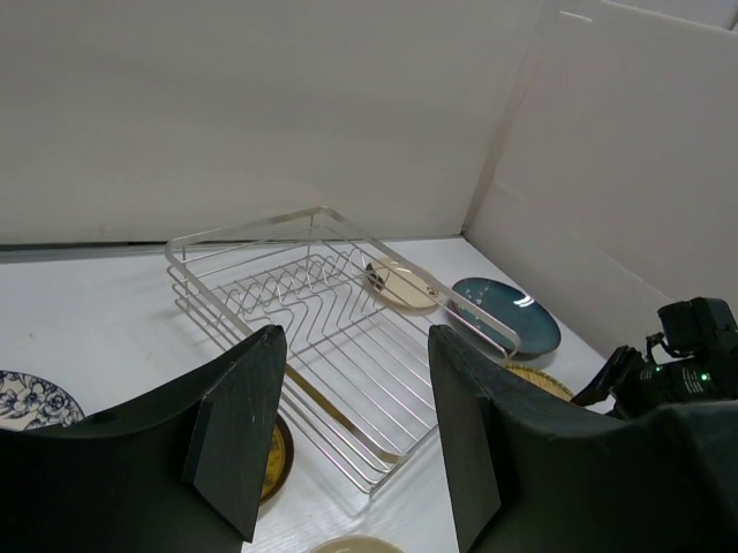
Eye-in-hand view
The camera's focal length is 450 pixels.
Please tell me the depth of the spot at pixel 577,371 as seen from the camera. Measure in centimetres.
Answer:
It's about 78.9 centimetres away.
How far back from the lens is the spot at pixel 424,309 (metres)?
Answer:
Maybe 0.810 metres.
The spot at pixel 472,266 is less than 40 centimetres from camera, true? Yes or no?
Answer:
No.
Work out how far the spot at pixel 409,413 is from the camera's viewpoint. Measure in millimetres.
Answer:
About 603 millimetres.
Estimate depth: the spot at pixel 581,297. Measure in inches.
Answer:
That's 36.6 inches.
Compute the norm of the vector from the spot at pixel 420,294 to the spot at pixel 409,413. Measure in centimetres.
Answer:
About 28.7 centimetres apart.
